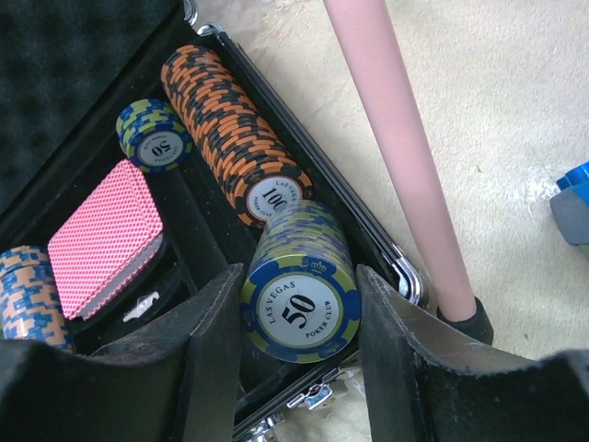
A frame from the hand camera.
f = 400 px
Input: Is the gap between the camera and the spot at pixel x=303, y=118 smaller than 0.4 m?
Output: yes
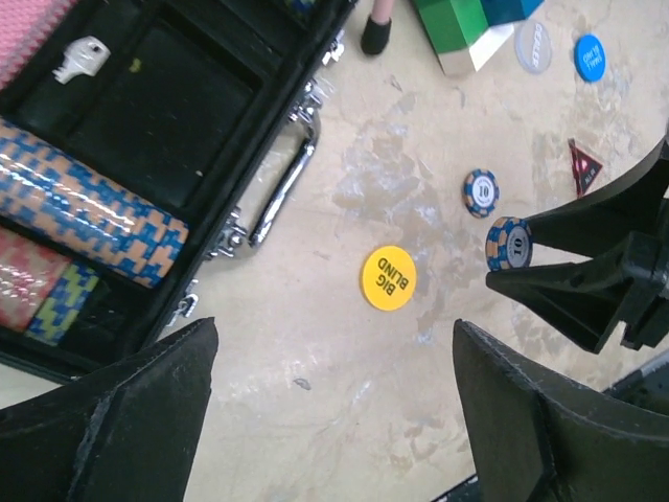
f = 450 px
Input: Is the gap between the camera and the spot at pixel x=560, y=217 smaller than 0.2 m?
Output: no
